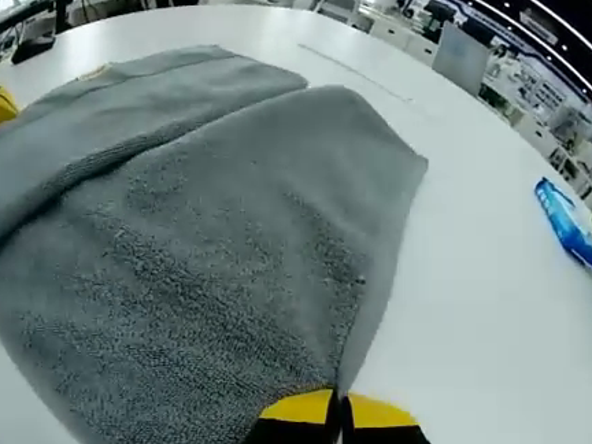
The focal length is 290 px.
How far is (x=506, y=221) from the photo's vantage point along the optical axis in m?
0.266

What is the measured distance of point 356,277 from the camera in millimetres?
139

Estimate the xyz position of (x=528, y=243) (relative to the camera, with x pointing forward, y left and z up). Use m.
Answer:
(0.255, -0.266, -0.017)

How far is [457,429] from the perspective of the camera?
0.105 m

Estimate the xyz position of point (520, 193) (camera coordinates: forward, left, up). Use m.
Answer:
(0.345, -0.338, 0.054)

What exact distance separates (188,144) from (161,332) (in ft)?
0.351

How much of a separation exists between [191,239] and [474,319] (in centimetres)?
17.9

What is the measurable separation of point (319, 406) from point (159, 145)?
165 millimetres

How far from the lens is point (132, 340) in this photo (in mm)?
94

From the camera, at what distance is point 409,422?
69mm

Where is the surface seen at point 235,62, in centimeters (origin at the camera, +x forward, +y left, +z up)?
(29.0, 7.4, 18.3)

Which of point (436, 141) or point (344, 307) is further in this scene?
point (436, 141)

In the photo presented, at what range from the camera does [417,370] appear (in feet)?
0.411

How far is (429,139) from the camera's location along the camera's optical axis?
334mm

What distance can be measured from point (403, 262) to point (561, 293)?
0.236 metres

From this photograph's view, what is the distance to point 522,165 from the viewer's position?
1.556ft

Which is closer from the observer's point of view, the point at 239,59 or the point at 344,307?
the point at 344,307

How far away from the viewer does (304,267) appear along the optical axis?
13.6cm

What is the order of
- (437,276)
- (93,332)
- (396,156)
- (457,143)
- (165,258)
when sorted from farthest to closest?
(457,143) → (396,156) → (437,276) → (165,258) → (93,332)

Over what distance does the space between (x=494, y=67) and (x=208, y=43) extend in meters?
3.186

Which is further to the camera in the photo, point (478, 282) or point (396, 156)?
point (396, 156)

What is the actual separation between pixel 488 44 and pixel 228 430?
5.964 m

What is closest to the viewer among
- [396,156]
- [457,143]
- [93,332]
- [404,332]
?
[93,332]
